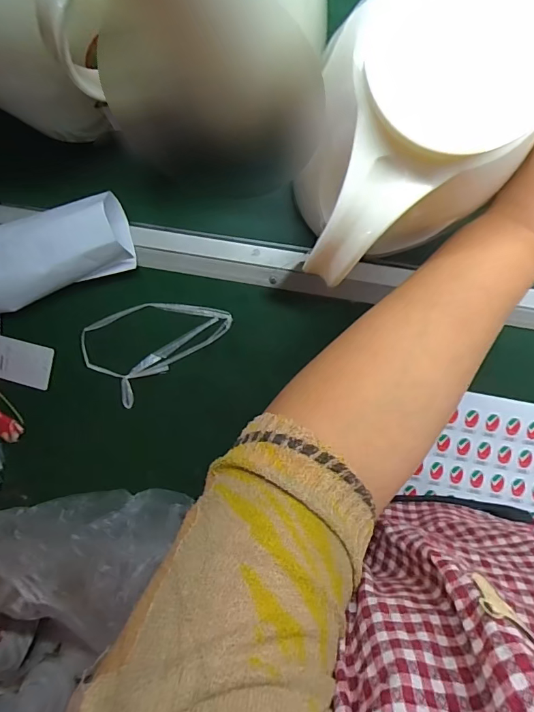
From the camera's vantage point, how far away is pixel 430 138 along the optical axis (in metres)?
0.193

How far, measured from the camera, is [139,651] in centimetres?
17.8

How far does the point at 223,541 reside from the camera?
0.207 m

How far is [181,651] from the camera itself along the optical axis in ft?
0.558

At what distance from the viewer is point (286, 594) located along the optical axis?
191mm

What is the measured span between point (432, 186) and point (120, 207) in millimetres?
326

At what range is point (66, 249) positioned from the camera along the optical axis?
40.7 cm

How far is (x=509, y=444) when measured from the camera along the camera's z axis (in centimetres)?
46.9

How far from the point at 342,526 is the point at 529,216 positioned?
8.10 inches

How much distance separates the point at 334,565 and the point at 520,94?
0.235 m

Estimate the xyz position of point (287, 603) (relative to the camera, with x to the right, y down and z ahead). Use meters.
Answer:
(0.009, 0.109, 0.189)

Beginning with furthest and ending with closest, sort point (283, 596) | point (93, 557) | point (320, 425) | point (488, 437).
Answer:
point (488, 437) → point (93, 557) → point (320, 425) → point (283, 596)

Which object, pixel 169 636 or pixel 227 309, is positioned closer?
pixel 169 636

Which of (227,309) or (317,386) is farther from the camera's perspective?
(227,309)

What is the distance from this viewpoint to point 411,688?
17.6 centimetres

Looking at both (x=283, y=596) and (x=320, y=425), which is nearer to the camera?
(x=283, y=596)

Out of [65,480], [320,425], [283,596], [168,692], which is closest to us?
[168,692]

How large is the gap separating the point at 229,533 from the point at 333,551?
0.177ft

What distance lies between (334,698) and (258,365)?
328 millimetres

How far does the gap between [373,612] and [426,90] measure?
0.250 meters

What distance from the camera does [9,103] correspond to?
0.378 metres

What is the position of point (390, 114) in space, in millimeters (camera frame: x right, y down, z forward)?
(55, -108, 192)

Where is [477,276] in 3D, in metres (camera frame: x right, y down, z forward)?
(0.123, -0.047, 0.252)
